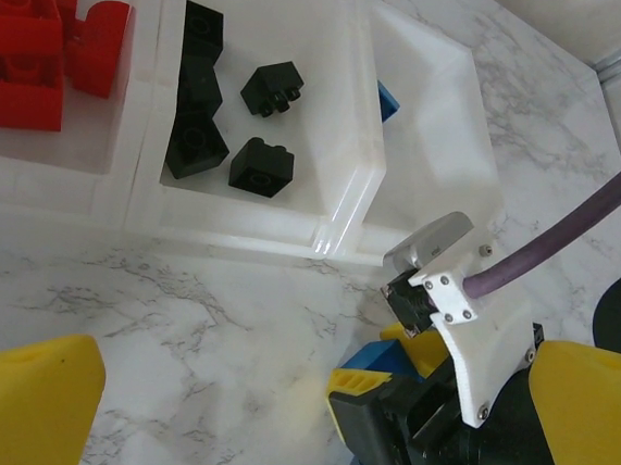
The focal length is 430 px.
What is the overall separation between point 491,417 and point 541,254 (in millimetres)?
81

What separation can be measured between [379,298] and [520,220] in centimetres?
22.6

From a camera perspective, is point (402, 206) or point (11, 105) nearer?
point (11, 105)

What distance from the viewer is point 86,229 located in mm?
230

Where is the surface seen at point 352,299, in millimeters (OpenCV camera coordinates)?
(30, 48, 306)

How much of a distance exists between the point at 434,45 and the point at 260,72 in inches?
5.74

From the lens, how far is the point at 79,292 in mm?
219

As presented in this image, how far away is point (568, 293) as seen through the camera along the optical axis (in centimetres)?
45.4

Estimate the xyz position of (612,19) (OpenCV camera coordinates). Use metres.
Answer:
(0.463, -0.327, 0.640)

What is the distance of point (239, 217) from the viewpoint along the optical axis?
0.762 feet

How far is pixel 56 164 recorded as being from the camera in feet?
0.749

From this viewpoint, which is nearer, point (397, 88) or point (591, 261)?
point (397, 88)

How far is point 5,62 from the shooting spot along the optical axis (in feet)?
0.633

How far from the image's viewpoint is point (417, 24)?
0.317 m

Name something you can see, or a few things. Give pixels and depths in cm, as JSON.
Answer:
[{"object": "trays", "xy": [346, 202], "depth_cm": 25.0}, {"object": "held blue brick", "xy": [384, 357], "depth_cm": 26.8}]

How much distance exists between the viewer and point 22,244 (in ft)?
0.696

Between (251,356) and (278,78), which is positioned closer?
(251,356)

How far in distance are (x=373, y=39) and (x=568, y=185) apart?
0.361 m
